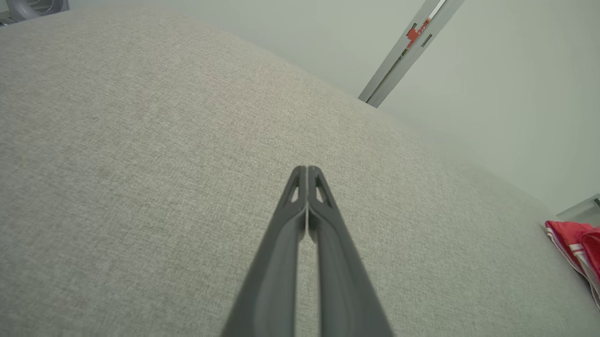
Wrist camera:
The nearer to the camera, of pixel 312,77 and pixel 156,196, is pixel 156,196.
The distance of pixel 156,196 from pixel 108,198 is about 2.7 cm.
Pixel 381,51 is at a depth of 63.9 cm.
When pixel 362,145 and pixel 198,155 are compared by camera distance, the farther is pixel 362,145.
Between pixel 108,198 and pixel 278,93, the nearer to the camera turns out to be pixel 108,198.
